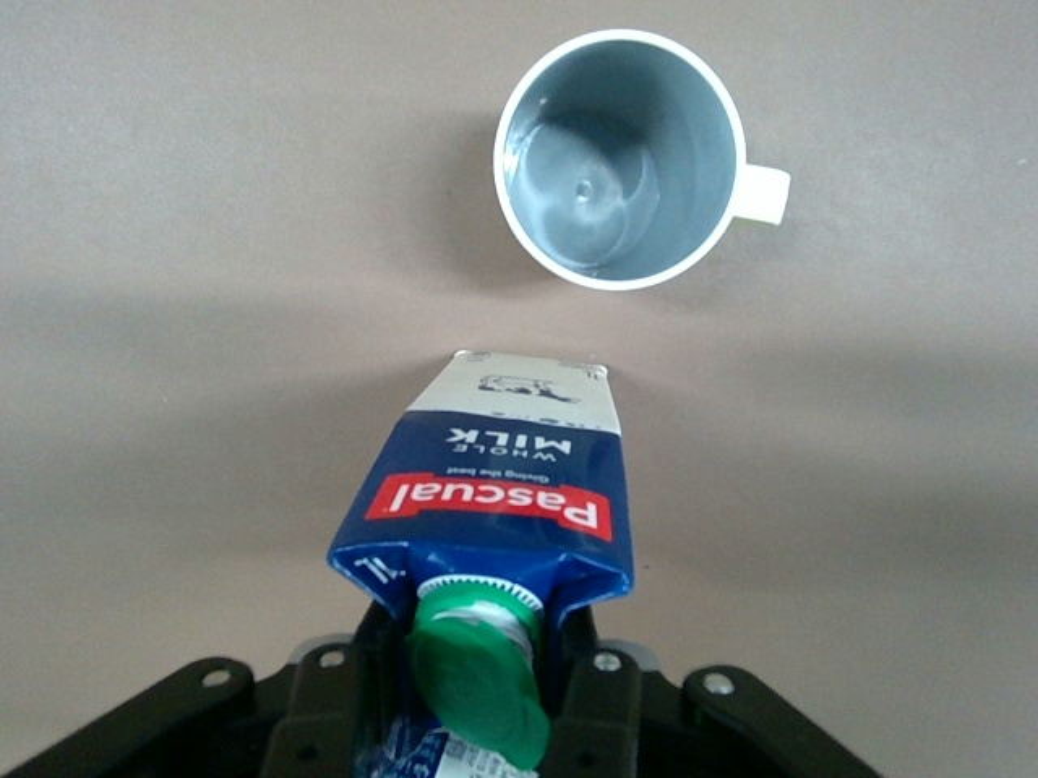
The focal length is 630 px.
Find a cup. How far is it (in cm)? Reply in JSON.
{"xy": [621, 170], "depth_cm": 29.0}
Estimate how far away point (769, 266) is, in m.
0.30
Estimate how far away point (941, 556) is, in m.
0.34
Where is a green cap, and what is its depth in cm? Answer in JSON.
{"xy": [474, 673], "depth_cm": 13.1}
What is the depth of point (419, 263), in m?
0.30
